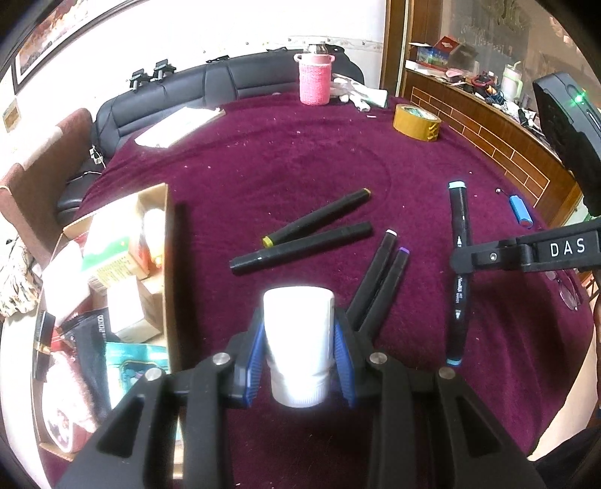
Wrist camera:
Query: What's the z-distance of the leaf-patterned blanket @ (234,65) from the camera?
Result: I don't see any leaf-patterned blanket in this image.
Query: Give a pixel on a cardboard box, and its distance along the optical axis in cm.
Result: (167,267), 18.1 centimetres
Query: Let me know whether point (229,170) is farther from the camera than 20 centimetres.
Result: Yep.
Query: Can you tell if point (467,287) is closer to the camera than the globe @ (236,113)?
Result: This photo doesn't show any globe.
Query: Give the pixel coordinates of the brown tape roll.
Result: (416,122)
Query: Give an estimate of the distance between the white plastic bottle @ (299,331) and point (268,421).
Result: I get 9.8 centimetres.
